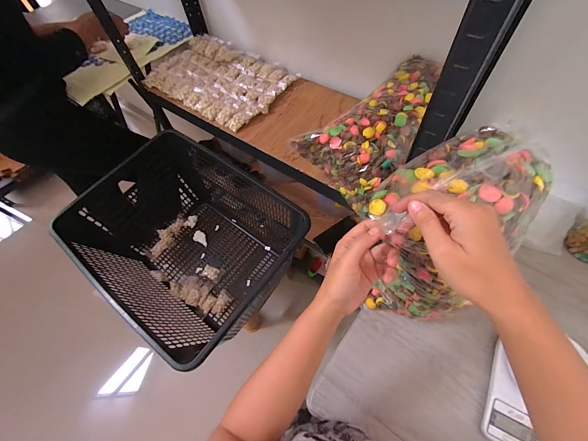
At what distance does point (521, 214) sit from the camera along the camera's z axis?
28.4 centimetres

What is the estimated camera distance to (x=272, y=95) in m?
0.765

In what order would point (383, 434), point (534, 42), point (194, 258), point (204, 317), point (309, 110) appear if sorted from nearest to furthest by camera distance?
point (383, 434)
point (534, 42)
point (309, 110)
point (204, 317)
point (194, 258)

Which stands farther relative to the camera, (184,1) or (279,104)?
(184,1)

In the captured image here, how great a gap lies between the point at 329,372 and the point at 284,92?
0.724 meters

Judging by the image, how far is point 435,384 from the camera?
49.6 cm

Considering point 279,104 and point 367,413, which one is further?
point 279,104

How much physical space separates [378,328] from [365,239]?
1.093ft

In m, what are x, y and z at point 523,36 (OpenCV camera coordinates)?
(0.449, -0.360, 0.528)

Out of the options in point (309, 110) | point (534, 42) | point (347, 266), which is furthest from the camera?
point (309, 110)

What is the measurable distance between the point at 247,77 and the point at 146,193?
0.509m

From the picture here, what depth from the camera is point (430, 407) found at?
47.9 centimetres

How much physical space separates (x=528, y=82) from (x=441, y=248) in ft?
1.985

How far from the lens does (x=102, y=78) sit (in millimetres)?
907

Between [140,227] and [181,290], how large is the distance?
0.270 metres

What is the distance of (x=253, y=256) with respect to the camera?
3.110 ft

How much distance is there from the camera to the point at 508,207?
27.7 centimetres

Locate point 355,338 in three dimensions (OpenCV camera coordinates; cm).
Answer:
(12.0, 23.1, 52.9)

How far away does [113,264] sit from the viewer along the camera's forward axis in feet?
2.535

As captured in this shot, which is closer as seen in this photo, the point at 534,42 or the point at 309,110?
the point at 534,42

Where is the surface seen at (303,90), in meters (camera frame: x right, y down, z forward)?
(0.027, -0.382, 0.788)

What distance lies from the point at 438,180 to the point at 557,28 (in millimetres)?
507

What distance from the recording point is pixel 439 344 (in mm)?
524
